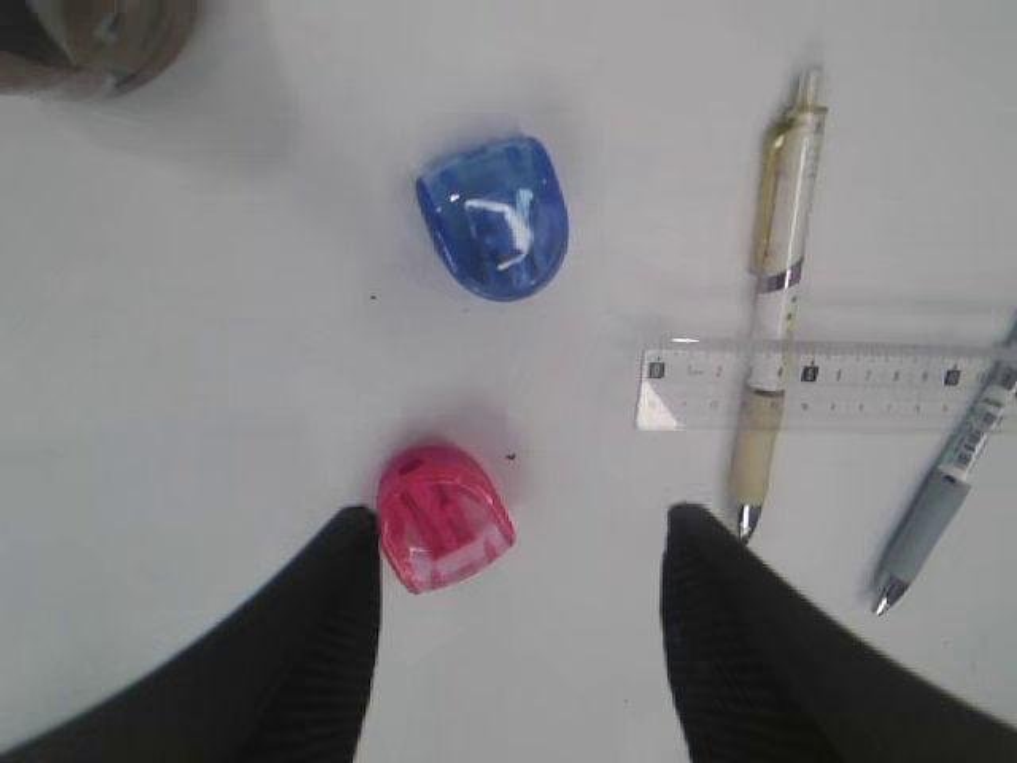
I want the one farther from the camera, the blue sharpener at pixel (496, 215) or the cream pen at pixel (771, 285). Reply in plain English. That's the cream pen.
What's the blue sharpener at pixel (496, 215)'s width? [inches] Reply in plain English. I'd estimate 1.4 inches.
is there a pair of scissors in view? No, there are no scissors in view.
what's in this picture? A blue and a pinkish-red translucent sharpener, two pens and a clear ruler lie on a white surface, with a dark object in the top left corner and two dark gripper fingers at the bottom.
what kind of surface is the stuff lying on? It's a plain white surface.
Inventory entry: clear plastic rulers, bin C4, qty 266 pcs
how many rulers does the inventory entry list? It lists 266 pcs.
